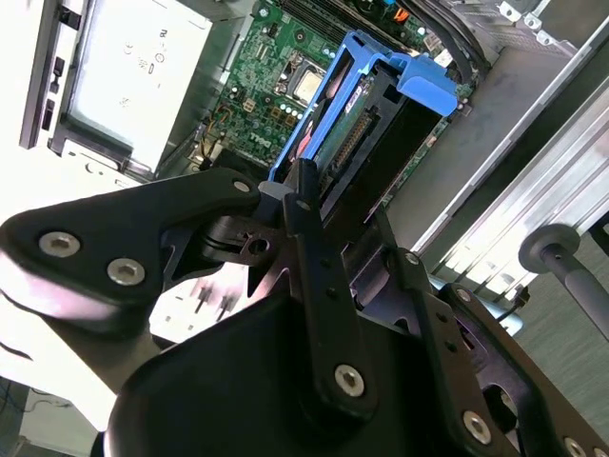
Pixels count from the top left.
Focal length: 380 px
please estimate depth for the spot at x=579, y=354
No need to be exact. 1.85m
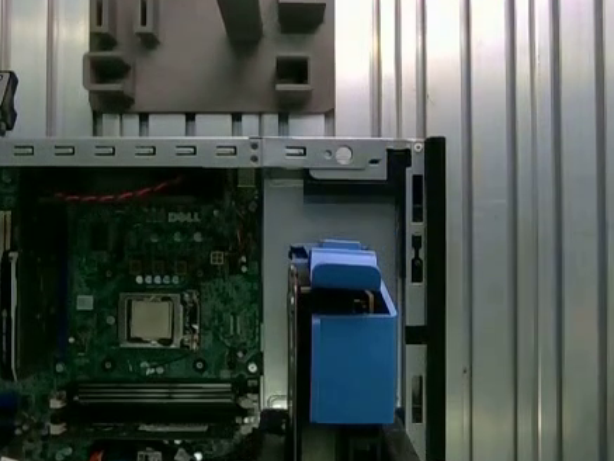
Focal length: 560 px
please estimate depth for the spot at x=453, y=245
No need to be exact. 0.48m
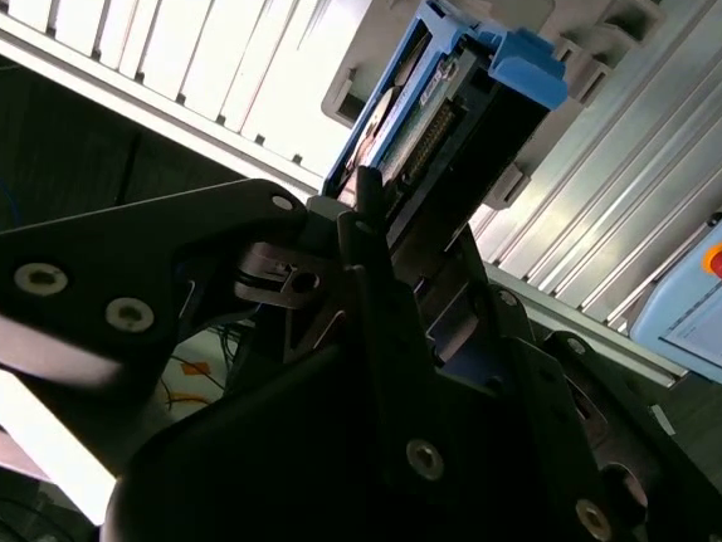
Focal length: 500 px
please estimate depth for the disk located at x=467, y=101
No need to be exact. 0.13m
